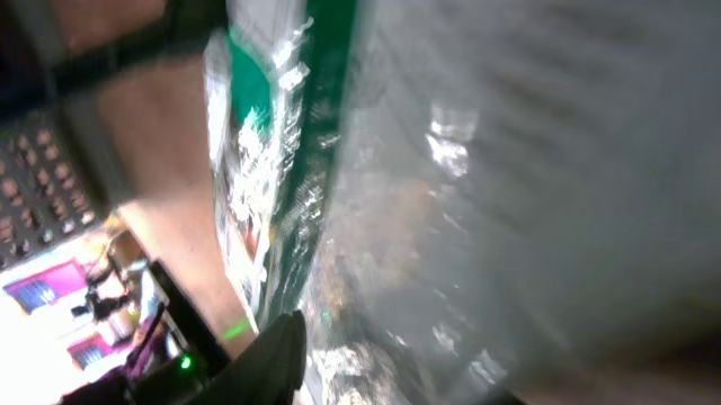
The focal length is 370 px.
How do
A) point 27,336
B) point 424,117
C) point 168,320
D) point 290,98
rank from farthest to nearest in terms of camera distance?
1. point 27,336
2. point 168,320
3. point 290,98
4. point 424,117

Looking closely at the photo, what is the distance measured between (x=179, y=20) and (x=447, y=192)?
0.08 m

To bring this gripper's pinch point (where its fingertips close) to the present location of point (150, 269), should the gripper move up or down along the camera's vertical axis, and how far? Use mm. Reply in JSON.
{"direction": "down", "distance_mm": 68}

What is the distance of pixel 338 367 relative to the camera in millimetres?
134

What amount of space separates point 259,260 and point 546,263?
0.328ft

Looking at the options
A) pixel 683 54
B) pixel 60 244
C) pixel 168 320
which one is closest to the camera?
pixel 683 54

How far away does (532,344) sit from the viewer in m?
0.07

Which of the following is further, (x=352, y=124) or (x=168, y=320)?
(x=168, y=320)

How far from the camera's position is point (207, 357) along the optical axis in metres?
0.43

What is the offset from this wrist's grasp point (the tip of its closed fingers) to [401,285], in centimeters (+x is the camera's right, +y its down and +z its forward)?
(1.2, -1.2, 0.7)

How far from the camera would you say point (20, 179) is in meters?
0.38

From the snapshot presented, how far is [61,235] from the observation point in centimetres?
42.5

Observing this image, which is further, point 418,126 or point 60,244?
point 60,244

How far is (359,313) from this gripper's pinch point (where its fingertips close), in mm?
26

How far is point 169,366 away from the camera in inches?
16.69

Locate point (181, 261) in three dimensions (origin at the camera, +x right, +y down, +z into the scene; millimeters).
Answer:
(-181, 62, 375)

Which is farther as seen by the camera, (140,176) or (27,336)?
(27,336)

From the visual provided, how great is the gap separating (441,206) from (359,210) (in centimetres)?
2.9

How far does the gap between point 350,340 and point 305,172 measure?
0.06 meters

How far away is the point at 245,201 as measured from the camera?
0.416 feet

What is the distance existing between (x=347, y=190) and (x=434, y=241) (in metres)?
0.03

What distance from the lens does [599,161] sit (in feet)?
0.16

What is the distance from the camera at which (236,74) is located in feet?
0.35

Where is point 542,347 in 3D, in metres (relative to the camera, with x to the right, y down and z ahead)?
(0.036, 0.029, 0.071)

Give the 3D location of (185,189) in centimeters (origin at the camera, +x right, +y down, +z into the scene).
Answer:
(-11.2, -0.8, 23.8)

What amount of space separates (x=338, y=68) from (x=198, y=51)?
4.2 centimetres

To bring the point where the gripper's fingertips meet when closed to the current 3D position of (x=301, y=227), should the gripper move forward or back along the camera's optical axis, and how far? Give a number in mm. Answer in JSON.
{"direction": "forward", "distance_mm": 26}
